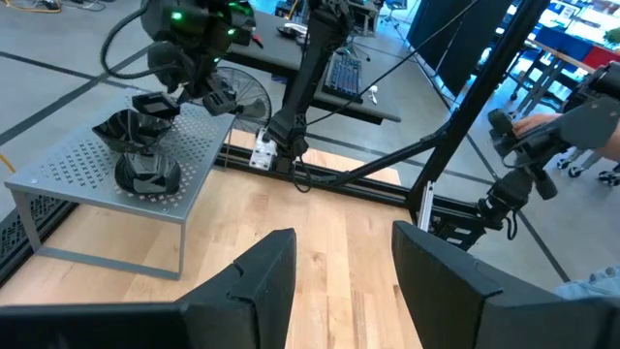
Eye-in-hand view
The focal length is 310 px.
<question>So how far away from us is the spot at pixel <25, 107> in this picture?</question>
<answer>1954 mm</answer>
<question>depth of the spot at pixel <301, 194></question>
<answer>774 mm</answer>
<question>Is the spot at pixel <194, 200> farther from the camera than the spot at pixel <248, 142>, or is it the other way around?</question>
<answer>The spot at pixel <248, 142></answer>
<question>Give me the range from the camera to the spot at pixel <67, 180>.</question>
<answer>426 mm</answer>
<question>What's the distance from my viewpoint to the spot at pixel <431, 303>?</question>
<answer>78 mm</answer>
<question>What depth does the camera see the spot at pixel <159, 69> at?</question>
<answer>439 mm</answer>
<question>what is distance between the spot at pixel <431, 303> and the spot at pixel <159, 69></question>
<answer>473 mm</answer>
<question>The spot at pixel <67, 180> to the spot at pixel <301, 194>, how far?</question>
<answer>468 mm</answer>
